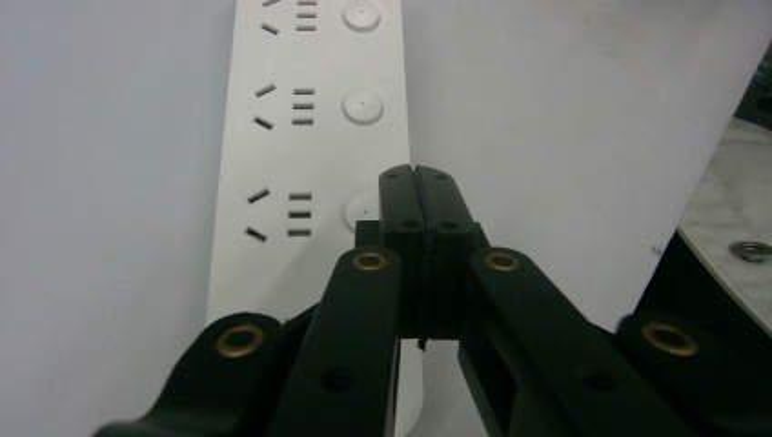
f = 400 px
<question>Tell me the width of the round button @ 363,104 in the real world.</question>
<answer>About 14 mm across.</answer>
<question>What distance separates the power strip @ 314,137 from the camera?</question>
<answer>Around 145 mm.</answer>
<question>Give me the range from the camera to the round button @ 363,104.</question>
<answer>Estimated at 148 mm.</answer>
